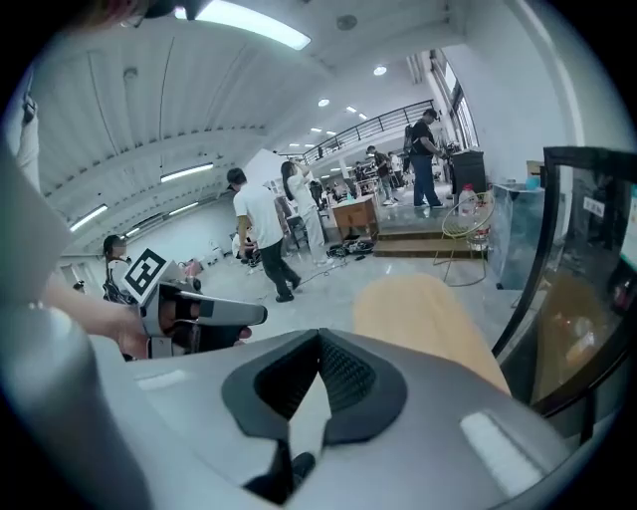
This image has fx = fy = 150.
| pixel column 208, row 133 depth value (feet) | 6.4 |
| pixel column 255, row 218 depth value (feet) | 4.9 |
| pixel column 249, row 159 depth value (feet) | 11.7 |
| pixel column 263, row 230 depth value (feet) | 5.0 |
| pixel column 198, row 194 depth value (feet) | 14.3 |
